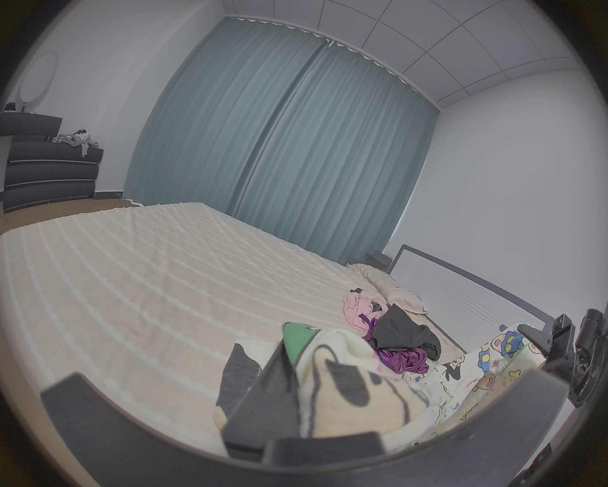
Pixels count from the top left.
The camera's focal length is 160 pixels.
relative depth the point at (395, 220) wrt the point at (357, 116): 0.35 meters.
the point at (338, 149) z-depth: 1.53 meters.
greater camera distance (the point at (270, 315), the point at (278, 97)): The point at (278, 97).
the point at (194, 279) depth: 0.41 meters.
